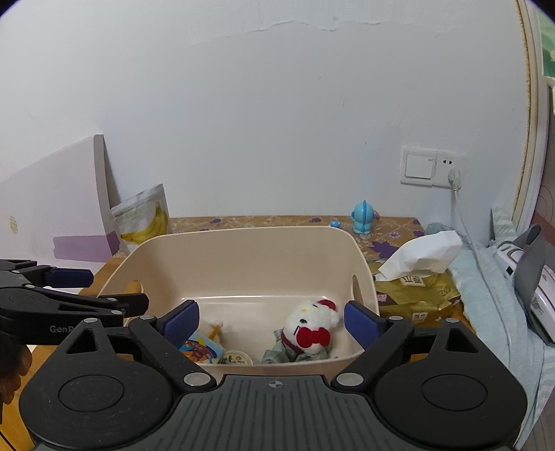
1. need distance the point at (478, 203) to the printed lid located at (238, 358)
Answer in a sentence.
The real-world distance between the point at (478, 203) and the printed lid located at (238, 358) is approximately 66.6 cm.
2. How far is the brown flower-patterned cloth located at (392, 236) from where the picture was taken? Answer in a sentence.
The brown flower-patterned cloth located at (392, 236) lies at roughly 50.9 cm from the camera.
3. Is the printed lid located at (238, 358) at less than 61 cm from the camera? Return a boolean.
true
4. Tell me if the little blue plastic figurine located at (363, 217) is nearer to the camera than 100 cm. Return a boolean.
true
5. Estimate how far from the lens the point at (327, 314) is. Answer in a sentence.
The point at (327, 314) has a depth from the camera of 28.1 cm.
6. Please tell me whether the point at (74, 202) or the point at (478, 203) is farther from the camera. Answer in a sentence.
Comparing the point at (478, 203) and the point at (74, 202), the more distant object is the point at (74, 202).
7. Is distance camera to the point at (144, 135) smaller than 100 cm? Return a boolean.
true
